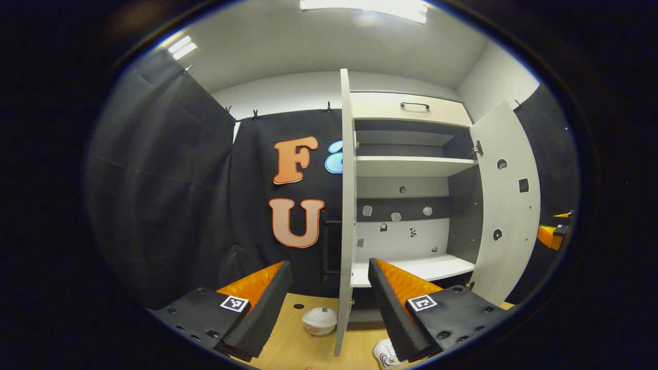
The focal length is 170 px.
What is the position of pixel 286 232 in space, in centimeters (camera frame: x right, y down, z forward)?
(-24.8, 31.1, 91.8)

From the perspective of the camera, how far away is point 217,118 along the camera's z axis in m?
0.792

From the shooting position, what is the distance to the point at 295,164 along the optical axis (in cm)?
98.0

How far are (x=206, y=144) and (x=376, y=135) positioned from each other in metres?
0.917

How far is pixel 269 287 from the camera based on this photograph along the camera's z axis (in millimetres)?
88

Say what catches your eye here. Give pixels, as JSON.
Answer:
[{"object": "wooden floor", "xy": [308, 344]}]

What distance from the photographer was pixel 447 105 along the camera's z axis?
0.443 m

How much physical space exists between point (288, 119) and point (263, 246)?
3.218ft

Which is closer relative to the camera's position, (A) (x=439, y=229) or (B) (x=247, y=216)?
(A) (x=439, y=229)

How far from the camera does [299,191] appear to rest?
0.949 metres

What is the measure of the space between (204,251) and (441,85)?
11.583 feet

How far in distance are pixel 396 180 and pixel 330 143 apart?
487mm

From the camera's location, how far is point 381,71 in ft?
5.747

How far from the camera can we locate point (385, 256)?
0.670 meters

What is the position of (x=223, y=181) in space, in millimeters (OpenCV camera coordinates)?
(-672, -38, 906)

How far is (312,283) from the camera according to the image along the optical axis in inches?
34.05

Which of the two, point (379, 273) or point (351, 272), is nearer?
point (379, 273)

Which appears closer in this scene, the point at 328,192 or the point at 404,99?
the point at 404,99
